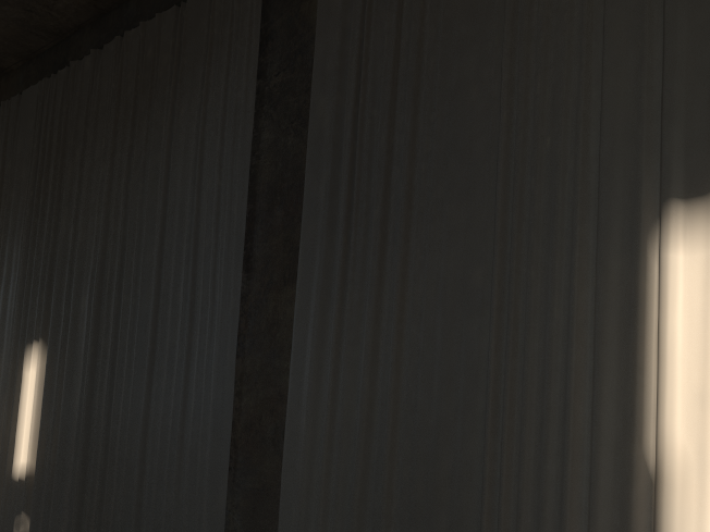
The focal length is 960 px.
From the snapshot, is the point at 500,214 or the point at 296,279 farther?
the point at 296,279

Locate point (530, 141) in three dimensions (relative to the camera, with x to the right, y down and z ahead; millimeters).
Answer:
(1563, -1076, 8877)

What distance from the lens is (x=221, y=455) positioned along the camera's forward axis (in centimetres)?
1062

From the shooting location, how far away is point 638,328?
756 cm

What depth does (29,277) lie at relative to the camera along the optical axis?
14.6 metres

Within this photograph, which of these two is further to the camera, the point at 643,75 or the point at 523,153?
the point at 523,153

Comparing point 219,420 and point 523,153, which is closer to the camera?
point 523,153

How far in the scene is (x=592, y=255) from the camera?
8.14 meters

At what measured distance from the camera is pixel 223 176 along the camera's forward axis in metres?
11.8

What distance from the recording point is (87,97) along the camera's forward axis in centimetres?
1456

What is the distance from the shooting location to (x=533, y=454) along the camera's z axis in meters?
7.91

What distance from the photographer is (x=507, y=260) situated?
28.5ft

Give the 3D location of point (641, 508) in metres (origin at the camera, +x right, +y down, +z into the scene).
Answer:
(2.20, 1.84, 7.14)

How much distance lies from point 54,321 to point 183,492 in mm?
4068

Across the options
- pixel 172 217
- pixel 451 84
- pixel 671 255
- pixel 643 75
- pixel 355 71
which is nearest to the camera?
pixel 671 255

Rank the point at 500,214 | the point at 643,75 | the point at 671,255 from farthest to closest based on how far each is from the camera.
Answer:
the point at 500,214 → the point at 643,75 → the point at 671,255

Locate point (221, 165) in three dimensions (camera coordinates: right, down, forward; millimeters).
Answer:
(-1606, -1174, 11929)

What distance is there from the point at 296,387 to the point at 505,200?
294 centimetres

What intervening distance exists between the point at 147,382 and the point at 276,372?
2.11 metres

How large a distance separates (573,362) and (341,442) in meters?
2.62

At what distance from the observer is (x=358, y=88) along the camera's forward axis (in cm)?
1058

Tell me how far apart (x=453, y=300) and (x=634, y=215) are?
5.99 feet

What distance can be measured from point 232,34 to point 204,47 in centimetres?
52
